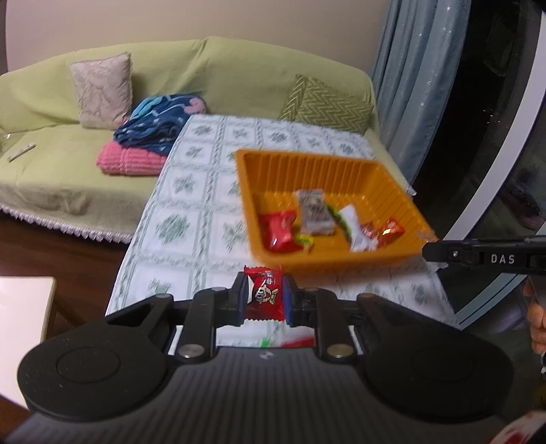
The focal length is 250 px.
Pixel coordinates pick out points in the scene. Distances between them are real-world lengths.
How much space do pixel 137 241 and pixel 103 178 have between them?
2.657ft

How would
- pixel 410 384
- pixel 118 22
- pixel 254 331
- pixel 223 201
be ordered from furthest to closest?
pixel 118 22, pixel 223 201, pixel 254 331, pixel 410 384

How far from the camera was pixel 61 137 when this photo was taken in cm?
107.5

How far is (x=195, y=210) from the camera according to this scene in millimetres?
361

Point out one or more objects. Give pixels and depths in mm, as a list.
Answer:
- green-covered sofa (51, 171): 882 mm
- patterned tablecloth (191, 212): 356 mm
- curtain (416, 68): 888 mm
- orange tray (259, 164): 392 mm
- red candy packet (264, 294): 142 mm

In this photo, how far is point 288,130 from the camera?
1.998 ft

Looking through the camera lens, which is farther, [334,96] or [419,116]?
[334,96]

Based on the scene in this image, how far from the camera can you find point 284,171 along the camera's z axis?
1.334ft

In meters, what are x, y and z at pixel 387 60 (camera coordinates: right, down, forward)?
(0.665, -0.850, 1.082)

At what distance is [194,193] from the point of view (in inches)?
15.22

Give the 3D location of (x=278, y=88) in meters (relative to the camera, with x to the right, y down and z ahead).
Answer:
(0.062, -0.636, 1.157)

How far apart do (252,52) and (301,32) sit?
345 mm

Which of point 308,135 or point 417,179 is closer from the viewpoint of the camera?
point 308,135

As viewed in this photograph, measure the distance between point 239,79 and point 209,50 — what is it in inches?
8.85

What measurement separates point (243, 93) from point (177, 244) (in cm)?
108.4

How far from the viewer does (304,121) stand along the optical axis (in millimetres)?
1107

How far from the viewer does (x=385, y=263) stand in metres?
0.333

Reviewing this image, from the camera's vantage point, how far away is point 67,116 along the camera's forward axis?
1.159 metres
